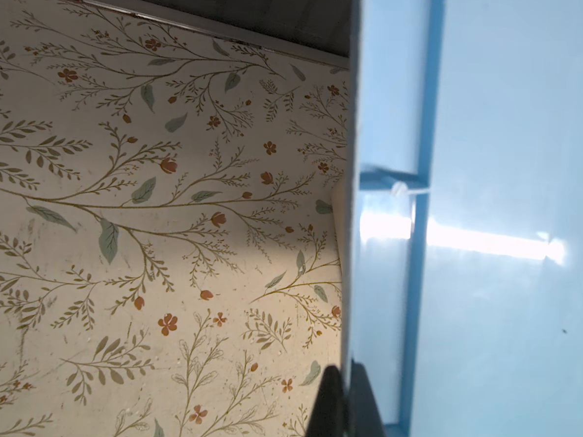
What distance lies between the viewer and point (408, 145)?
8.3 centimetres

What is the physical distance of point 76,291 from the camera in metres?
0.32

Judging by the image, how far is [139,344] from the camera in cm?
32.2

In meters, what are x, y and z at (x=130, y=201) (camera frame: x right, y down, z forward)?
(-0.153, -0.017, 0.353)

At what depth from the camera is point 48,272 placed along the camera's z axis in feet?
1.04

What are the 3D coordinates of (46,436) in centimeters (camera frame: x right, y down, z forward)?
(-17.9, 15.1, 29.0)

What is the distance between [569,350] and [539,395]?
0.02 m

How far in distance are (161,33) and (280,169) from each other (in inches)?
8.18

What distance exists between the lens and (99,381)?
0.31 meters

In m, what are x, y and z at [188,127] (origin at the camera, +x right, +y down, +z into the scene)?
(-0.114, -0.099, 0.393)

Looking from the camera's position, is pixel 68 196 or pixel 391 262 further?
pixel 68 196

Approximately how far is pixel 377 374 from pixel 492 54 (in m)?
0.09

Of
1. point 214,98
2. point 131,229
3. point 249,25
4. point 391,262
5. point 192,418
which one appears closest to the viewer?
point 391,262

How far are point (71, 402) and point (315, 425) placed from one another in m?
0.30

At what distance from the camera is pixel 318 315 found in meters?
0.38

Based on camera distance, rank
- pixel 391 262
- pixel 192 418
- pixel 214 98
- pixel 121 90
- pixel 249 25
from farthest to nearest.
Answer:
pixel 249 25 > pixel 214 98 > pixel 121 90 > pixel 192 418 > pixel 391 262

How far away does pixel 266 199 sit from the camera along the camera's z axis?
0.40 metres

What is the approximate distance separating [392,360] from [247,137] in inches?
13.81

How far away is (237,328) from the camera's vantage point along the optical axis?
0.35m

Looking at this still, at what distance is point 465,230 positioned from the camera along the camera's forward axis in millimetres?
94

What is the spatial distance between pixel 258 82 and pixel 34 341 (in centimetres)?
33.4

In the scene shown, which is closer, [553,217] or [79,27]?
[553,217]

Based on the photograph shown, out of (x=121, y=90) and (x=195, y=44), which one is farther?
(x=195, y=44)
